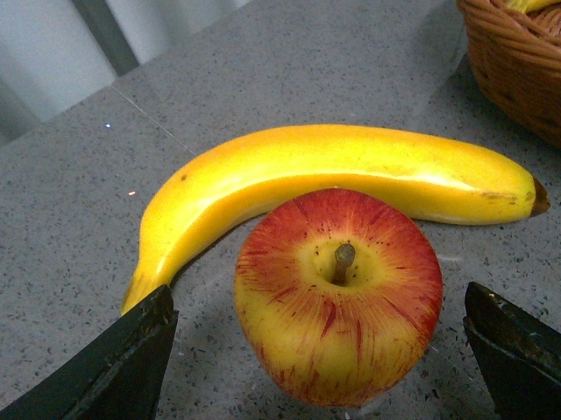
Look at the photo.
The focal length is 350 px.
What is the depth value of the point at <125, 357>? 0.071m.
What is the depth value of the point at <423, 196>? 0.155m.
What is the depth value of the point at <76, 196>? 0.224m.
What is the depth value of the point at <156, 297>? 0.088m.
What is the depth value of the point at <193, 325>? 0.163m.
What is the depth value of the point at <518, 184>? 0.146m.
What distance is the point at <35, 329> from the camera at? 0.172m.
